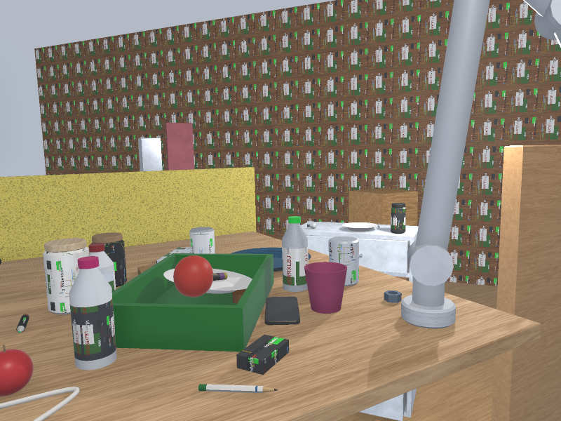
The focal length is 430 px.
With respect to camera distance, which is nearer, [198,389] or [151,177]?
[198,389]

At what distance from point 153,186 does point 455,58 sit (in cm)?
115.6

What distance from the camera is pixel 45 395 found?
0.589 meters

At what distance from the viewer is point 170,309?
2.360 feet

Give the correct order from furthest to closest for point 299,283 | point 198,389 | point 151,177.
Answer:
1. point 151,177
2. point 299,283
3. point 198,389

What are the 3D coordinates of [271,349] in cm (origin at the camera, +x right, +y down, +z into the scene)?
(-1.5, 21.5, 67.2)

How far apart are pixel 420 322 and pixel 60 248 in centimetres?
72.0

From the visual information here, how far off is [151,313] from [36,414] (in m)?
0.214

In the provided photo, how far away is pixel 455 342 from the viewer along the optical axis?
735 mm

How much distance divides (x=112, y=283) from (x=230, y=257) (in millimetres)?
287

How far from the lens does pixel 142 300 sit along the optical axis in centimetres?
90.2

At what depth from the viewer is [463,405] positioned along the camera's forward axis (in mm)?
1976

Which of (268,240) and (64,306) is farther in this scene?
(268,240)

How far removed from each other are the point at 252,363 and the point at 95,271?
27.9 centimetres

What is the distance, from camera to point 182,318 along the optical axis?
2.360ft

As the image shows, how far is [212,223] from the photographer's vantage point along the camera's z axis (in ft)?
5.648

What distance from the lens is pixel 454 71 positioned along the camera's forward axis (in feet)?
2.441

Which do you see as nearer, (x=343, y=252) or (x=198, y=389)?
(x=198, y=389)

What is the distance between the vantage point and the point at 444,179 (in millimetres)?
769

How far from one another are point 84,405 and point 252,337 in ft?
0.953

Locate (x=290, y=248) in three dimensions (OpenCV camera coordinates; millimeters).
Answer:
(24, 89, 1006)

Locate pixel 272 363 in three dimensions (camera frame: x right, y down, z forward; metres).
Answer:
(-0.012, 0.234, 0.661)

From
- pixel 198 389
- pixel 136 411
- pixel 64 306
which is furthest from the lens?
pixel 64 306
